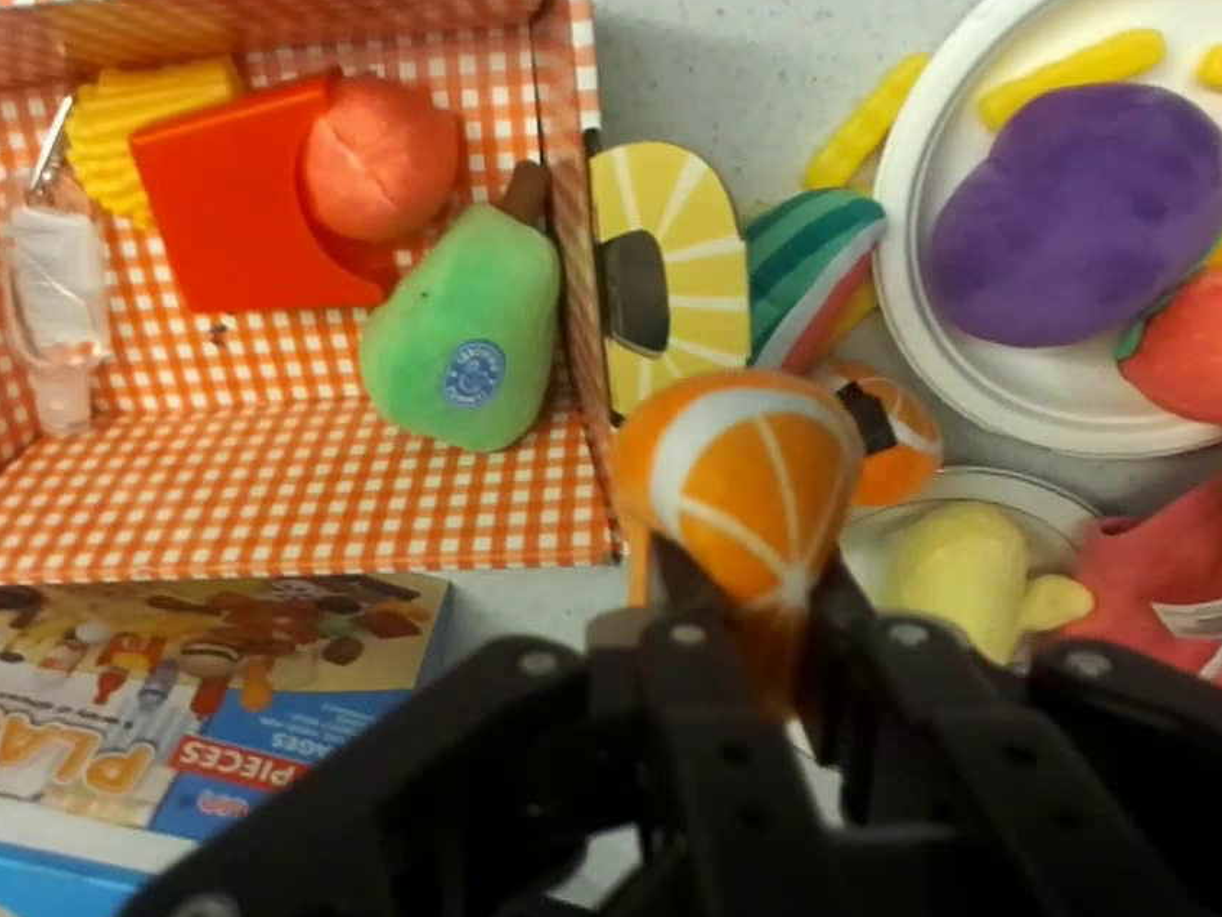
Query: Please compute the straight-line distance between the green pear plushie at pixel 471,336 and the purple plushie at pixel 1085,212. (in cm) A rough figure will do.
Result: approximately 18 centimetres
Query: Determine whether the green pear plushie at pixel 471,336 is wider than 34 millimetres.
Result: yes
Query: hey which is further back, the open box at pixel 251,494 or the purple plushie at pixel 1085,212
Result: the open box
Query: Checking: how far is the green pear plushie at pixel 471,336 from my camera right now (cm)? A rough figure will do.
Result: approximately 34 centimetres
